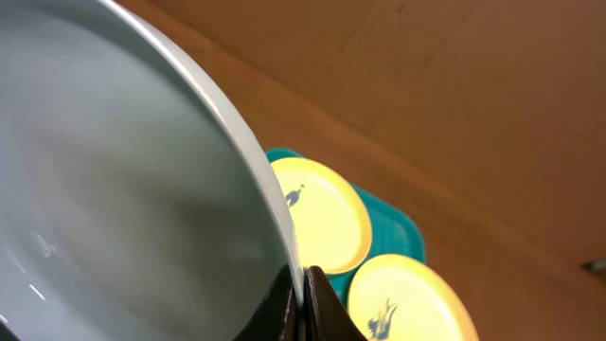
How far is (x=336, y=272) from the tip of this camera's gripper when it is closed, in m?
0.309

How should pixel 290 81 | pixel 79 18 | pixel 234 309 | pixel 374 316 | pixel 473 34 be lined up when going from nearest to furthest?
pixel 79 18 < pixel 234 309 < pixel 374 316 < pixel 473 34 < pixel 290 81

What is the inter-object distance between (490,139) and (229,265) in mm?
659

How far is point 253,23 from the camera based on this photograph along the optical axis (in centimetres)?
58.7

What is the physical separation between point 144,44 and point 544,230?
0.902 meters

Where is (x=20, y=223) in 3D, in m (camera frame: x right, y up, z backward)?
(-0.116, -0.022, -0.126)

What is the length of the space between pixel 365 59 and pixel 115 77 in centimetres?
55.0

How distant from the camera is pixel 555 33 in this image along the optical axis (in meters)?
0.485

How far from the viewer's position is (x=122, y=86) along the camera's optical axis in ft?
0.302

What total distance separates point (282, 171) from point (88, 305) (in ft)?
1.116

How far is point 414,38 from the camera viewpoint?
0.538 metres

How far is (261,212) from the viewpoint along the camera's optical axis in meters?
0.090

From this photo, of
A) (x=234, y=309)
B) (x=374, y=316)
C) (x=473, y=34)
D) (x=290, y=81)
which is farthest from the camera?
(x=290, y=81)

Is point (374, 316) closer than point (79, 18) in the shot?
No

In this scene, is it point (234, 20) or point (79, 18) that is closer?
point (79, 18)

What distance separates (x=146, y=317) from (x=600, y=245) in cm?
96.0

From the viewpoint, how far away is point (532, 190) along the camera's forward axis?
2.165 feet

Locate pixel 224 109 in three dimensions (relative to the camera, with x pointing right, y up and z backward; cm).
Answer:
(-2.0, 1.6, -8.1)

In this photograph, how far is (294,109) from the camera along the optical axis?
0.608 meters

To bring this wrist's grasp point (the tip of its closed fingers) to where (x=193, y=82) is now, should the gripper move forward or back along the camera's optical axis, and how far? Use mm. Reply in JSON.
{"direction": "back", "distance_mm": 20}

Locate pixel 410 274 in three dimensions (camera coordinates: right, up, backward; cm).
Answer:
(15.7, -15.0, -43.7)

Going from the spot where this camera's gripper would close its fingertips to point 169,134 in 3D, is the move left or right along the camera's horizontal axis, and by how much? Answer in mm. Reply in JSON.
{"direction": "left", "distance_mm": 40}

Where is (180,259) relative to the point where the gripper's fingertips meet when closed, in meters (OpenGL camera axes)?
(-0.043, 0.002, -0.016)

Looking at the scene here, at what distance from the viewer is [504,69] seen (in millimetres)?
533

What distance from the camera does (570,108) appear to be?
21.45 inches

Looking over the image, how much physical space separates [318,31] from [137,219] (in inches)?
21.34

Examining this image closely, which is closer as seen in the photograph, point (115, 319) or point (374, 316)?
point (115, 319)
